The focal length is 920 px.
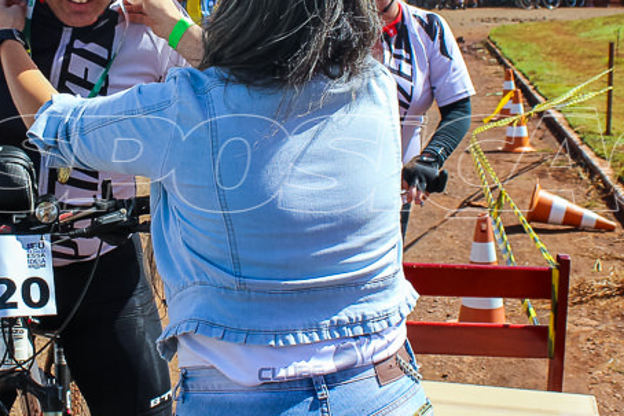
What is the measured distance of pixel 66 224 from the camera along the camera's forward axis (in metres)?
2.06

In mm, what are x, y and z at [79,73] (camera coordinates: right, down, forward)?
(-628, -362, 2426)

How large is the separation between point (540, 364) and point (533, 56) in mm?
13530

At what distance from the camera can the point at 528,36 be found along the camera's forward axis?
22389 millimetres

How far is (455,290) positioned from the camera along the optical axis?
3.19 meters

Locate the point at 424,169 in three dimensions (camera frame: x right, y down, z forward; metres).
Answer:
(0.46, -0.17, 3.94)

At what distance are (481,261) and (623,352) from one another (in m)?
0.88

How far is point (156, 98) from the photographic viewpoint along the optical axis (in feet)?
5.31

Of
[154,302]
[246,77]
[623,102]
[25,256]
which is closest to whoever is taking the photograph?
[246,77]

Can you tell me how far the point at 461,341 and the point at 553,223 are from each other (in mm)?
4497

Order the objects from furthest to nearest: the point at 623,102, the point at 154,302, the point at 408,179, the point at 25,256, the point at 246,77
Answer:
the point at 623,102 → the point at 408,179 → the point at 154,302 → the point at 25,256 → the point at 246,77

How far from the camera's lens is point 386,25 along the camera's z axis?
170 inches

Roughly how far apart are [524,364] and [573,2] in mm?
31409

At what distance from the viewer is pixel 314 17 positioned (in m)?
1.61

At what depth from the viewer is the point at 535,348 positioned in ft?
11.0

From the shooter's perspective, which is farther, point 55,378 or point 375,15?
point 55,378

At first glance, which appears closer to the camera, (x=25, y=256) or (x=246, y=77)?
(x=246, y=77)

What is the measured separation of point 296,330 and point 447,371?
357 centimetres

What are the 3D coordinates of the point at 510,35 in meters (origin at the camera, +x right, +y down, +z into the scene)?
(4.73, -4.20, 22.79)

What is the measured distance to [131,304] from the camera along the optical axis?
242cm

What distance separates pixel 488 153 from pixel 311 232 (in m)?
9.30

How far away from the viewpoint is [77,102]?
1.70 metres

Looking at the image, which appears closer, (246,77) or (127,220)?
(246,77)
